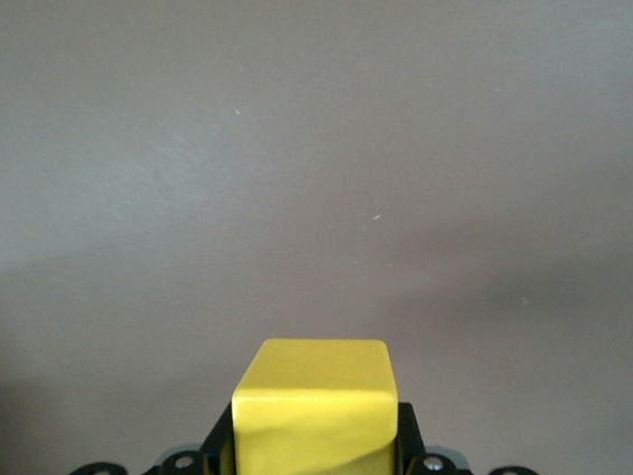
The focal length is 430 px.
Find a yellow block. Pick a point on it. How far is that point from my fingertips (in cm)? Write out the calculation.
Where the fingertips would meet: pixel (323, 426), depth: about 16.4 cm
Yellow block: pixel (315, 401), depth: about 12.2 cm
Ahead = object depth - fingertip depth = 12.2 - 16.4 = -4.2 cm
Right of the fingertips: about 0.1 cm
Down from the fingertips: about -2.2 cm
Distance = sqrt(ahead^2 + right^2 + down^2) = sqrt((-4.2)^2 + 0.1^2 + (-2.2)^2) = 4.7 cm
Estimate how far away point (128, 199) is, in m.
0.371
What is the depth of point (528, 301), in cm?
38.5
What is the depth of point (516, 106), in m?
0.354
